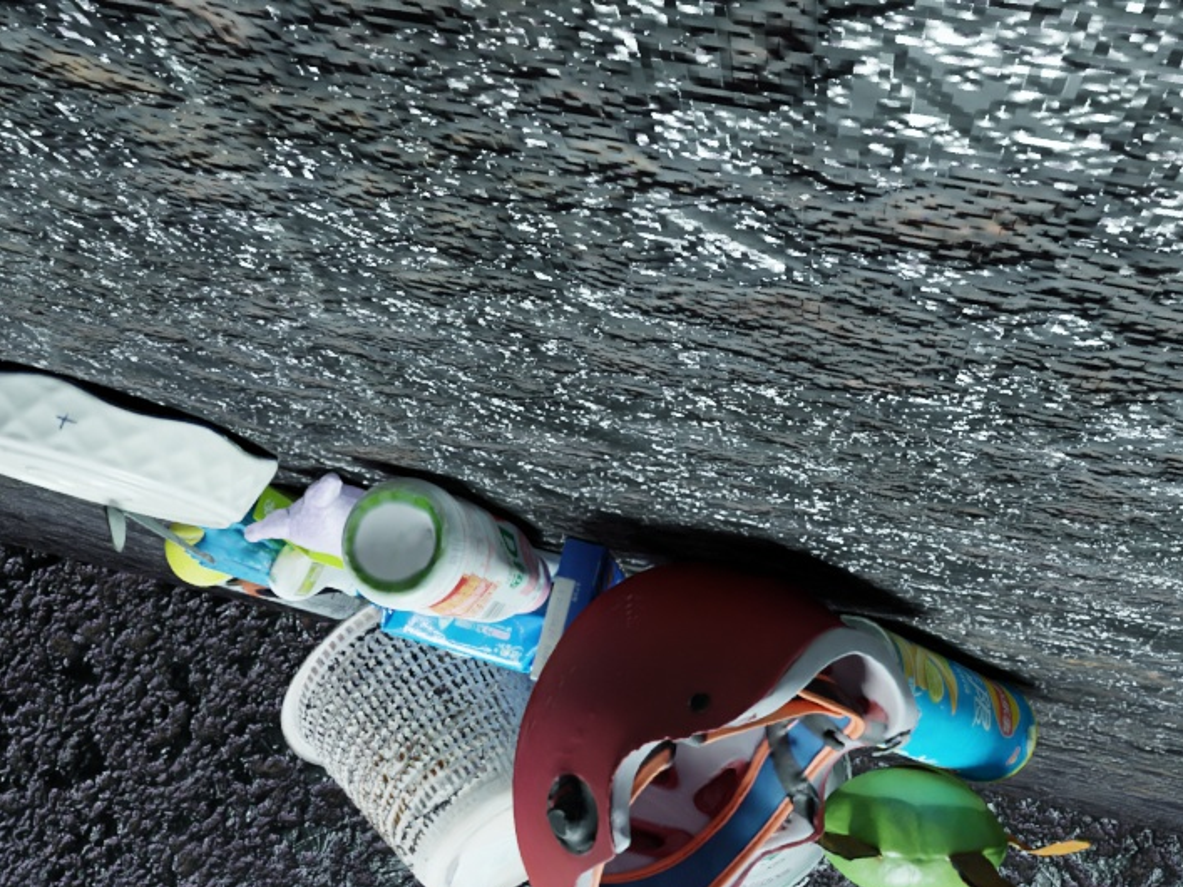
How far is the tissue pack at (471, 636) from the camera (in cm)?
113.5
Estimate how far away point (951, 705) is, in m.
0.926
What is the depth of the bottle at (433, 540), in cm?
86.1
